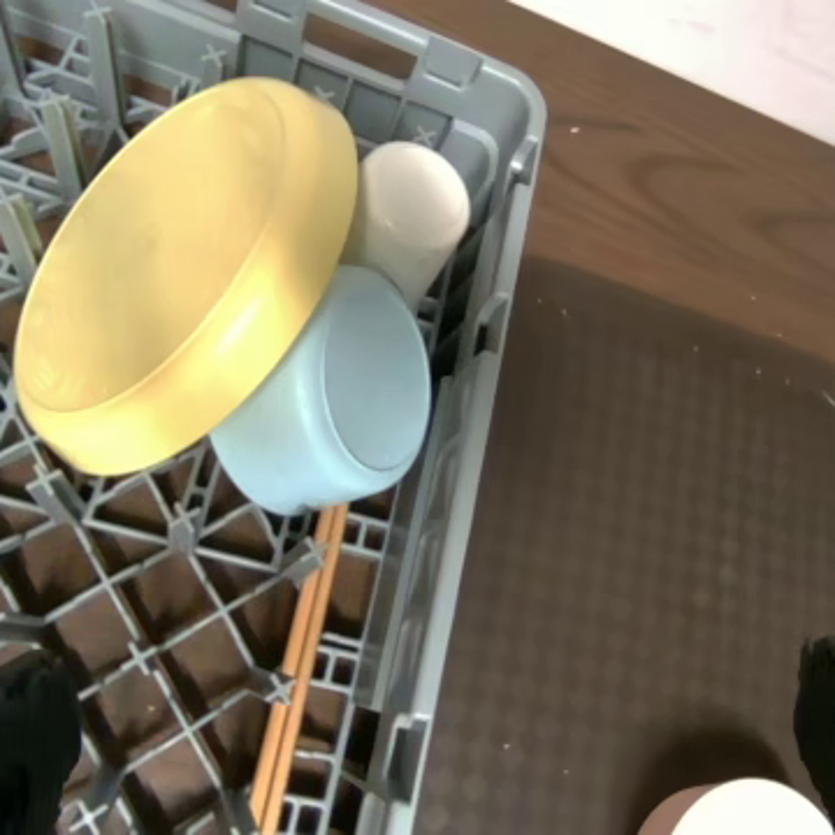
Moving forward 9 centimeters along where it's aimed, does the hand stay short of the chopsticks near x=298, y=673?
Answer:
Yes.
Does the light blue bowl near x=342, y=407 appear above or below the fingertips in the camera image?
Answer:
Above.
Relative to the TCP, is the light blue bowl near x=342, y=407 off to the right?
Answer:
No.
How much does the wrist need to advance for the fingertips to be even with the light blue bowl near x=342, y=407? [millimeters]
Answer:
About 209 millimeters.
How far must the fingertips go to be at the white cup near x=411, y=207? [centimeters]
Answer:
About 28.1 centimeters.
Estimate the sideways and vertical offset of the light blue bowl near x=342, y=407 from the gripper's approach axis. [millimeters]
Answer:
Left 35 millimeters; down 60 millimeters.
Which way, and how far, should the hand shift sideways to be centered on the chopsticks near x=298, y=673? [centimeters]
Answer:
Left 6.0 centimeters.
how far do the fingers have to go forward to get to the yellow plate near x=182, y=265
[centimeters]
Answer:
About 19.9 centimeters.
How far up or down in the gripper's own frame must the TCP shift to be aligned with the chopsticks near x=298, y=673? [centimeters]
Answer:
Down 18.7 centimeters.
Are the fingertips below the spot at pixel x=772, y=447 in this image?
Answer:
Yes.
